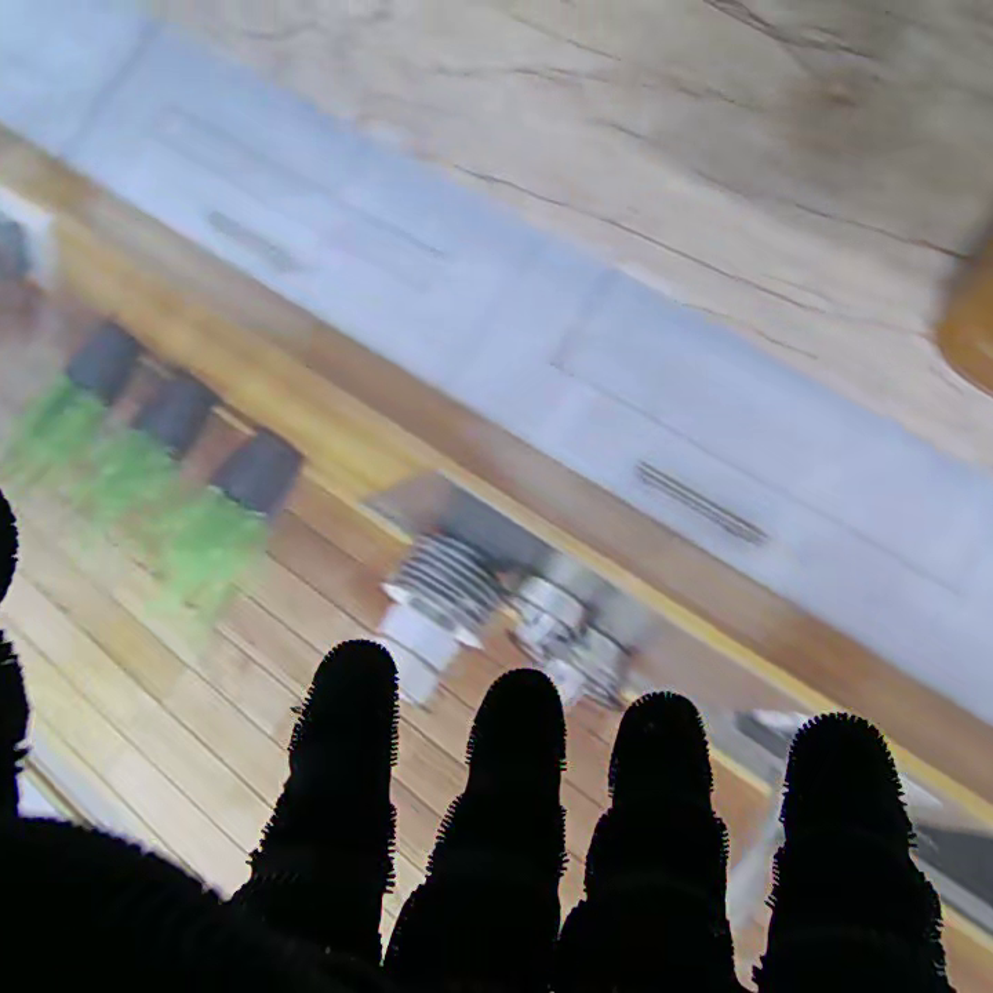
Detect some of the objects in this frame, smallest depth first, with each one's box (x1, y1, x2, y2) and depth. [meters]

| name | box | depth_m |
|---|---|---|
| white kitchen cabinet | [542, 393, 799, 574] | 0.411 |
| white kitchen cabinet | [439, 244, 619, 450] | 0.458 |
| green potted plant | [157, 430, 302, 630] | 0.476 |
| white kitchen cabinet | [69, 32, 542, 382] | 0.494 |
| green potted plant | [73, 372, 219, 530] | 0.507 |
| green potted plant | [0, 321, 141, 487] | 0.534 |

